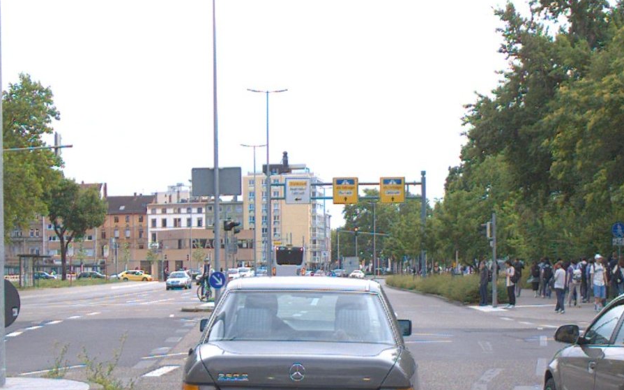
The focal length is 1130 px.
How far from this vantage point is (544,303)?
1725 inches

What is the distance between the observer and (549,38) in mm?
65067

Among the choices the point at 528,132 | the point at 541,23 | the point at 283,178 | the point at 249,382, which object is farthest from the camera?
the point at 283,178

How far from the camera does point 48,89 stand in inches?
2829

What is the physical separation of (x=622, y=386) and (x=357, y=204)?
69935 millimetres

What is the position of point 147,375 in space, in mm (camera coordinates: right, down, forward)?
(-2344, 2448, 15874)

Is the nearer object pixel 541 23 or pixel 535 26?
pixel 535 26

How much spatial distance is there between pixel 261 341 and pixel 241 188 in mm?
32487

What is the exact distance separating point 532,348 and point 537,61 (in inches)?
1825

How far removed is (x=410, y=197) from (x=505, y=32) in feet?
50.9

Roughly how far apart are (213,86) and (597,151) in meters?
21.8

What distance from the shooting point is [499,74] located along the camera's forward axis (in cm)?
7287

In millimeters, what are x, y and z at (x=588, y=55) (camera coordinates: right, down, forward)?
(14218, -6823, 58642)

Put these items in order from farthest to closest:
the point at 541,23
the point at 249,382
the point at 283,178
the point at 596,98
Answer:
the point at 283,178 → the point at 541,23 → the point at 596,98 → the point at 249,382

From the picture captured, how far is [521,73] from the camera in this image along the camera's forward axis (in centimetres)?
7113

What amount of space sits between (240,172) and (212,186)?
3.68 feet

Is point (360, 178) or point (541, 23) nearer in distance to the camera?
point (541, 23)

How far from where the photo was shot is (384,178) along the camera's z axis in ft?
256

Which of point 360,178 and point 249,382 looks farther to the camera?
point 360,178

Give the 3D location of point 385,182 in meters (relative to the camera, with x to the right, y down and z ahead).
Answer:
(5.06, -0.83, 78.03)

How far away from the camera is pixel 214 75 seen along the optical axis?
3962cm

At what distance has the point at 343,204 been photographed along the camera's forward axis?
77741mm

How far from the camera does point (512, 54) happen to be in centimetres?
6659
